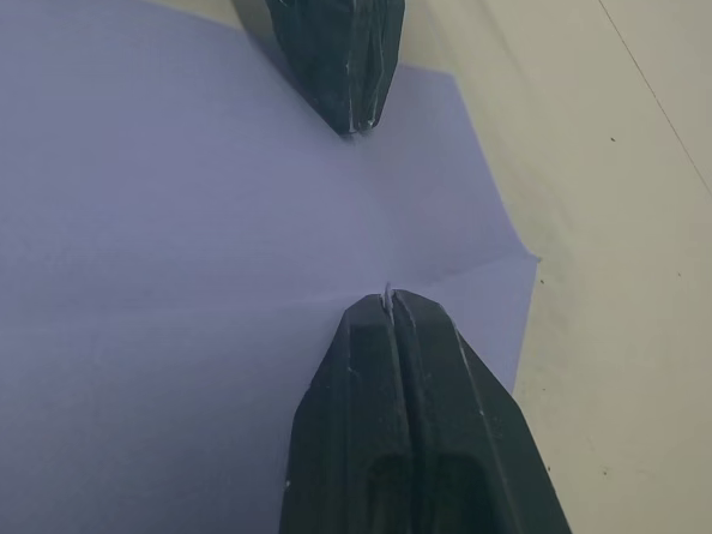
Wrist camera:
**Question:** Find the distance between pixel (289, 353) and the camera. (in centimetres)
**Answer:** It's 8.7 centimetres away.

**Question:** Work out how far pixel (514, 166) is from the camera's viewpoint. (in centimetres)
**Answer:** The depth is 15.6 centimetres.

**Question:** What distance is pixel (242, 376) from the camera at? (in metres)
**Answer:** The depth is 0.081 metres.

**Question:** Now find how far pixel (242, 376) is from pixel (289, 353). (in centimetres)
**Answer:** Best guess: 1.0 centimetres.

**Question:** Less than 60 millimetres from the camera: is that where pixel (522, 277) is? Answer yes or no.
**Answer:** no

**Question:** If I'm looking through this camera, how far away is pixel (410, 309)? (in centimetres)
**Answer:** It's about 8.0 centimetres away.

